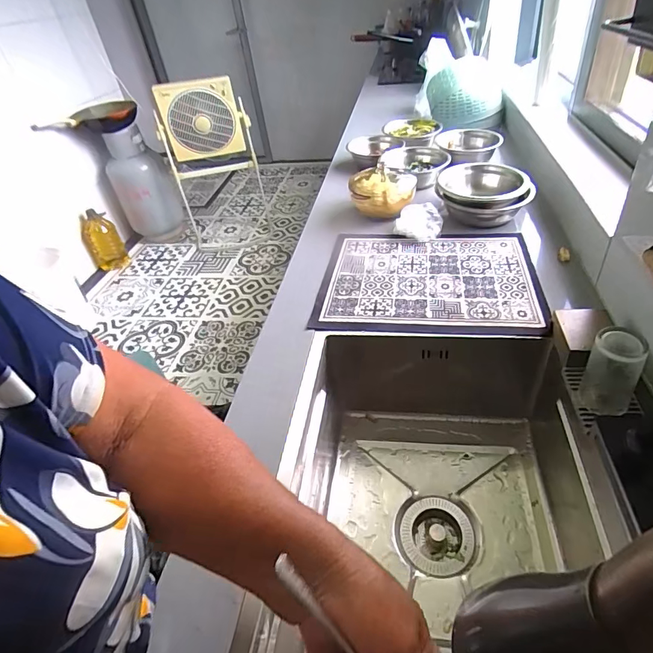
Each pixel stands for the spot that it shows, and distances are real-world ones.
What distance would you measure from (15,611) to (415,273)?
69.5 cm

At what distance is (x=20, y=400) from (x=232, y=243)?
8.252 feet

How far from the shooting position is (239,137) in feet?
7.75

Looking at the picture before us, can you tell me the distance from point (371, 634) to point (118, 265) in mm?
2610

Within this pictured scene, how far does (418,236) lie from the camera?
34.21 inches

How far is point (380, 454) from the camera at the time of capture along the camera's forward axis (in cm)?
74.6

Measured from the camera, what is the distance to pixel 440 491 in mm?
691

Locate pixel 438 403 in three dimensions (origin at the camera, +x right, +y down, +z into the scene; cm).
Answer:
(23.8, 15.5, 87.9)

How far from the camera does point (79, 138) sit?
2.22 metres

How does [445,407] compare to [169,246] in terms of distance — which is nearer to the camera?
[445,407]

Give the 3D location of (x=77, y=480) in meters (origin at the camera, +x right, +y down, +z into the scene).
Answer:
(-0.136, 0.083, 0.255)

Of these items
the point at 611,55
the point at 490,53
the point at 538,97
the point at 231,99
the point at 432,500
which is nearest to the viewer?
the point at 432,500

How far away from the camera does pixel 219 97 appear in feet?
7.07

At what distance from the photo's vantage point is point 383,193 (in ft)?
2.94

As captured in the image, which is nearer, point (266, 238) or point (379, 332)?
point (379, 332)

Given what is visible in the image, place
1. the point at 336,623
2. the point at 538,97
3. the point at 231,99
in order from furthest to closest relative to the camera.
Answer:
the point at 231,99 > the point at 538,97 > the point at 336,623

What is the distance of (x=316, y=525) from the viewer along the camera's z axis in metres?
0.32

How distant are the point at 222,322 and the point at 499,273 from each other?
1.55 meters

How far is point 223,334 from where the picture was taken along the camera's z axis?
6.597ft

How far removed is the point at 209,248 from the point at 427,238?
2034 mm

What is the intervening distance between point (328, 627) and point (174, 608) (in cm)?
23.7

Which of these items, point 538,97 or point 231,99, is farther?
point 231,99

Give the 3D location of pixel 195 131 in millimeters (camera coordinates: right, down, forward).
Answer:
(-710, -1083, 2278)
